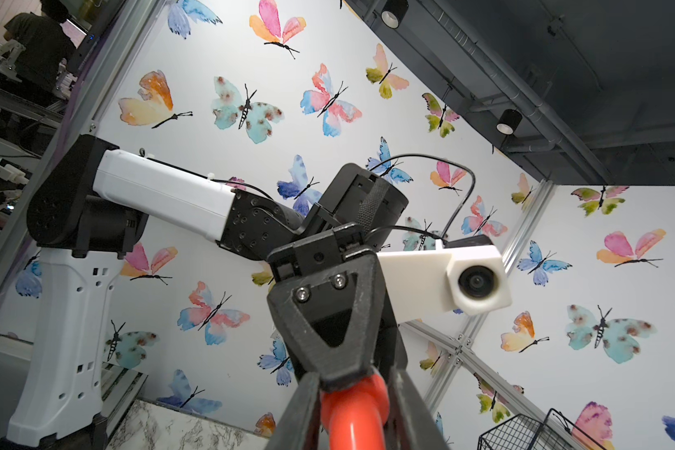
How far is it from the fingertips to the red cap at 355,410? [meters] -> 0.011 meters
